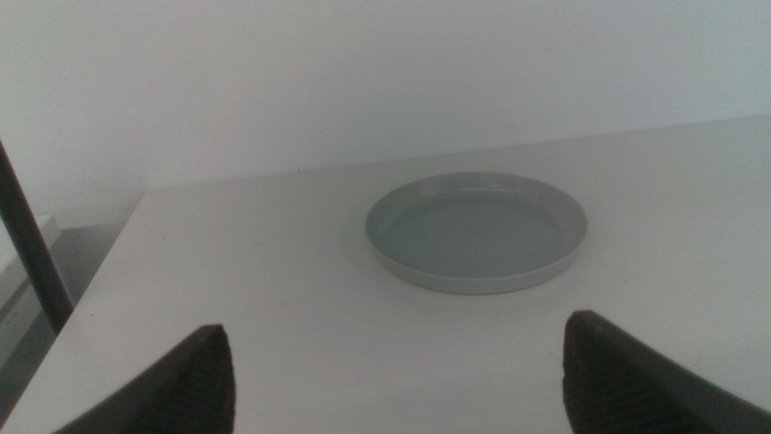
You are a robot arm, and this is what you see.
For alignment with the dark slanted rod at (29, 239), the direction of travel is left.
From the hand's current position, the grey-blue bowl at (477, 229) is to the right.
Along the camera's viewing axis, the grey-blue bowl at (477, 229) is 49cm out.
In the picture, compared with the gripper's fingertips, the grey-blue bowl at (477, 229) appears higher.
